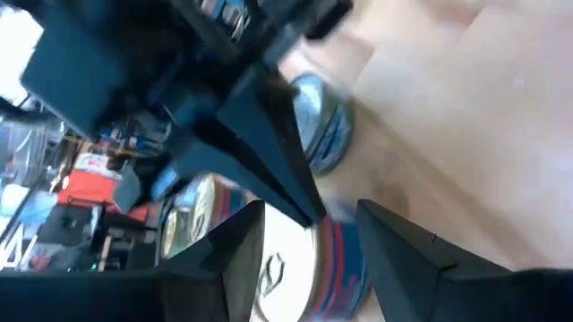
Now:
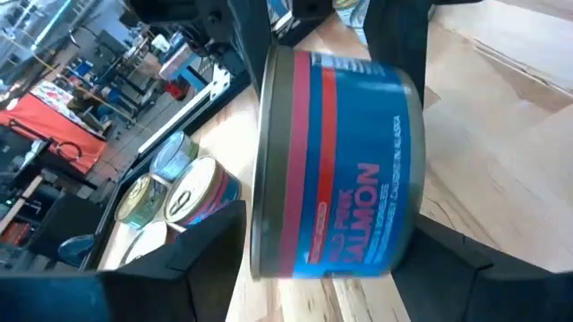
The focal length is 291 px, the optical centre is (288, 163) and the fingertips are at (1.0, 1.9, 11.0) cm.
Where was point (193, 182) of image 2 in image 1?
[204, 204]
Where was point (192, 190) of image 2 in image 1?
[205, 211]
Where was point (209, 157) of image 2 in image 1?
[208, 178]
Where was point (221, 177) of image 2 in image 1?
[223, 191]
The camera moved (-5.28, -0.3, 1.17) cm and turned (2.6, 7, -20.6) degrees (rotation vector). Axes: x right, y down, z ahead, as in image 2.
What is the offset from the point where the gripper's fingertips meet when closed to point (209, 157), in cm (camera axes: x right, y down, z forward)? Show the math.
Match in image 1: (208, 178)
Lens distortion: small
Without the rotation = (208, 178) rotated by (-2.6, -7, 20.6) degrees = (166, 155)
Shift in x = 166 - 209 = -43 px
Pixels from centre = 166 - 288 = -122 px
Depth = (focal length * move right - pixels from centre * move ahead) / shift = (291 * (-5.28) - (-122) * 1.17) / (-43) = (-1536.48 - (-142.74)) / (-43) = -1393.74 / (-43) = 32.4 cm
Right of the camera = (x - centre x) * depth / focal length = (209 - 288) * 32.4 / 291 = -8.8 cm
Down from the camera = (y - centre y) * depth / focal length = (157 - 163) * 32.4 / 291 = -0.7 cm
Offset = (right, down, depth) - fingertips = (-8.8, -0.7, 32.4) - (1.0, 1.9, 11.0) = (-9.8, -2.6, 21.4) cm
Between the fingers? no
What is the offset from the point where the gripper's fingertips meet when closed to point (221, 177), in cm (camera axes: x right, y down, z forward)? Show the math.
Match in image 1: (223, 191)
Lens distortion: small
Without the rotation = (223, 191) rotated by (-2.6, -7, 20.6) degrees = (176, 173)
Shift in x = 176 - 221 = -45 px
Pixels from centre = 176 - 288 = -112 px
Depth = (focal length * move right - pixels from centre * move ahead) / shift = (291 * (-5.28) - (-112) * 1.17) / (-45) = (-1536.48 - (-131.04)) / (-45) = -1405.44 / (-45) = 31.2 cm
Right of the camera = (x - centre x) * depth / focal length = (221 - 288) * 31.2 / 291 = -7.2 cm
Down from the camera = (y - centre y) * depth / focal length = (177 - 163) * 31.2 / 291 = 1.5 cm
Offset = (right, down, depth) - fingertips = (-7.2, 1.5, 31.2) - (1.0, 1.9, 11.0) = (-8.2, -0.4, 20.2) cm
Between the fingers? no
